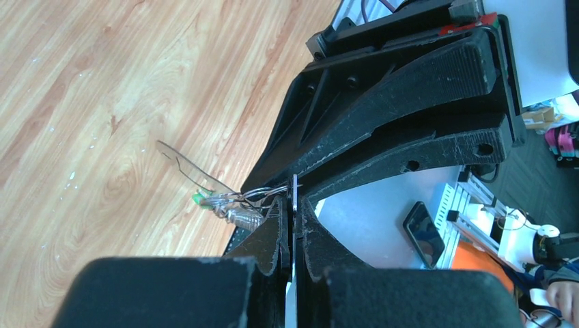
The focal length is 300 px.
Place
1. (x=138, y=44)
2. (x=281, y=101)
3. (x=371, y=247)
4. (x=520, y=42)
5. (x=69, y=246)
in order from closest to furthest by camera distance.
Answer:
(x=520, y=42), (x=69, y=246), (x=138, y=44), (x=281, y=101), (x=371, y=247)

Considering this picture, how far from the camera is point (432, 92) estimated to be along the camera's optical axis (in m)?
0.12

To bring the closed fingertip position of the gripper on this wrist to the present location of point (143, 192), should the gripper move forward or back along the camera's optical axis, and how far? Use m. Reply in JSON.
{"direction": "forward", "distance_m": 0.223}

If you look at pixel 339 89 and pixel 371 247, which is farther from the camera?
pixel 371 247

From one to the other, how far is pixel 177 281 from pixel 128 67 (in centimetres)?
40.4

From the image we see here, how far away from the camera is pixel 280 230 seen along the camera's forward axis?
0.10 meters

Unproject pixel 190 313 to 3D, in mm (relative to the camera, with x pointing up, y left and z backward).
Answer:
(-15, 11, -30)

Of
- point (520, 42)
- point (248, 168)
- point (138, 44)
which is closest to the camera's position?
point (520, 42)

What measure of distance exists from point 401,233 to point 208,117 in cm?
47.4

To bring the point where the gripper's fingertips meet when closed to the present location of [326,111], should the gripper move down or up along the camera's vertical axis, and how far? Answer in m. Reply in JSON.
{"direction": "up", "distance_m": 0.047}

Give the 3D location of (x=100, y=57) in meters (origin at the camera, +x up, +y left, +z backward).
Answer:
(0.130, 0.229, -0.345)

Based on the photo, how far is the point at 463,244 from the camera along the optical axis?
31.98 inches

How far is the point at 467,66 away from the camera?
10.4 cm

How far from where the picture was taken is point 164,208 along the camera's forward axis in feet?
1.27

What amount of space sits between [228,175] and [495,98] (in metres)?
0.36

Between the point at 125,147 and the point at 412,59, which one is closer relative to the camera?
the point at 412,59

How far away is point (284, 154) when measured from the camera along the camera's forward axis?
0.15 m

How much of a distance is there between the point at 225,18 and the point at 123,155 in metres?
0.24

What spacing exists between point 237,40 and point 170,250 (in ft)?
1.03

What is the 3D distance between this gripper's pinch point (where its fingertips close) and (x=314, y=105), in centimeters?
5.0

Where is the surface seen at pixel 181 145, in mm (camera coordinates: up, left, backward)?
(28, 152, -397)

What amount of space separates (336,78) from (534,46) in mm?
82

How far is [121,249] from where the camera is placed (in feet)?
1.18

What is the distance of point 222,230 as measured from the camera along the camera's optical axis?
431 mm

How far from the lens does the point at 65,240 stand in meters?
0.33

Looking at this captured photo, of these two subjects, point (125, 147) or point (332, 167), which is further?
point (125, 147)

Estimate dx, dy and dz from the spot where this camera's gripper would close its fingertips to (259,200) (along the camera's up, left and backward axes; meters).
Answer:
(0.000, 0.017, -0.002)
